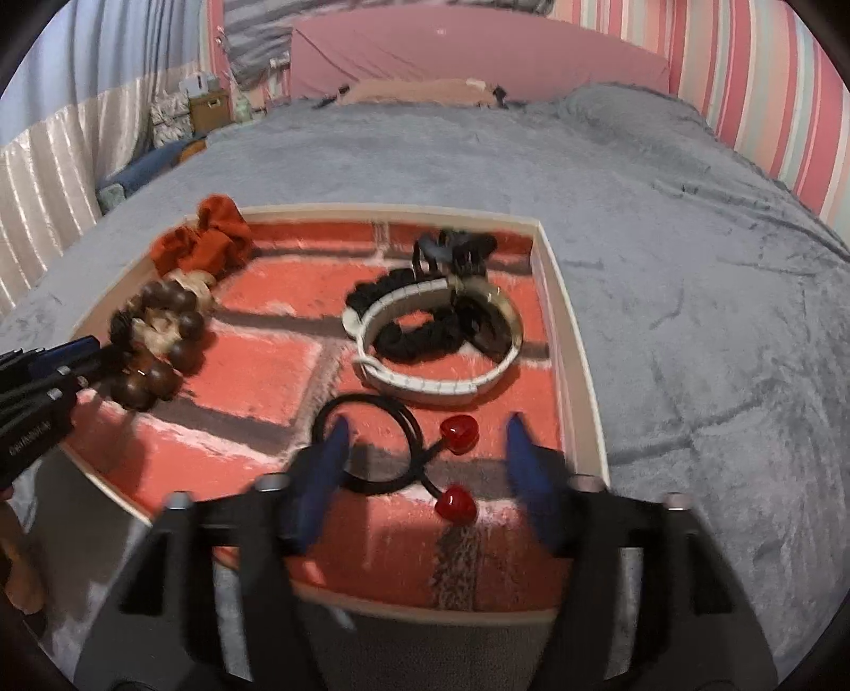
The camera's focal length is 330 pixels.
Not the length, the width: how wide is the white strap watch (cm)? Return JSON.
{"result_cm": 7.5}
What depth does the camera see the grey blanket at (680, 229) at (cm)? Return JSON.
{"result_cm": 32.3}
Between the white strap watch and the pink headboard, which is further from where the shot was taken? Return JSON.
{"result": "pink headboard"}
